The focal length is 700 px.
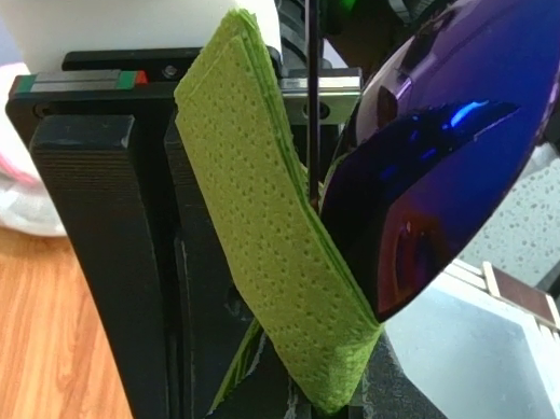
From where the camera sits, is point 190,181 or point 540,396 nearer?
point 190,181

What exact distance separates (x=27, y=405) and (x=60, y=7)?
0.42m

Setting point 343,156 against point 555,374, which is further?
point 555,374

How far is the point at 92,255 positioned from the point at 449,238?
0.10m

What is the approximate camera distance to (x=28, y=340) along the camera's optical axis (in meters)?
0.55

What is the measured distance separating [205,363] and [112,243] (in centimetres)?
3.6

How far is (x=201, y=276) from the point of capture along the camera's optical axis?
0.532 feet

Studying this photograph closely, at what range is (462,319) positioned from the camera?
3.001 feet

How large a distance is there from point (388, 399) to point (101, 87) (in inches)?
3.72

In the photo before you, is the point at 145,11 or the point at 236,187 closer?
the point at 236,187

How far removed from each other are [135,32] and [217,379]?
0.08 meters

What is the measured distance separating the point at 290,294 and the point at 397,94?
3.2 cm

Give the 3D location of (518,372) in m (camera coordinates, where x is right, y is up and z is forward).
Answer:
(0.317, -0.217, 0.899)

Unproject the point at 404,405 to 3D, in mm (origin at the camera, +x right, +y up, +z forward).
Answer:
(17, -26, 91)

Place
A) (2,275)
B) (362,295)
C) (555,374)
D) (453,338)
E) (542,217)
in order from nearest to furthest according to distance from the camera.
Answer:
1. (362,295)
2. (2,275)
3. (453,338)
4. (555,374)
5. (542,217)

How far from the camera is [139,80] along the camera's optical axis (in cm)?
15.6

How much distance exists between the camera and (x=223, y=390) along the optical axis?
0.16 m

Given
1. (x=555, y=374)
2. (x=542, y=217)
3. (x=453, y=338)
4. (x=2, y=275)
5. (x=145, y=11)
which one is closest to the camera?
(x=145, y=11)

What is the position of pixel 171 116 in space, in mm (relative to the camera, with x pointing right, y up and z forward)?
(-23, 19, 151)

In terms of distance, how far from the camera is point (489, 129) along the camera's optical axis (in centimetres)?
8.3

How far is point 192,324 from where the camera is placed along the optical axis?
166 millimetres

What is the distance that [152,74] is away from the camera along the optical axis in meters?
0.16

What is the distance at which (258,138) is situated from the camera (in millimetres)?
97
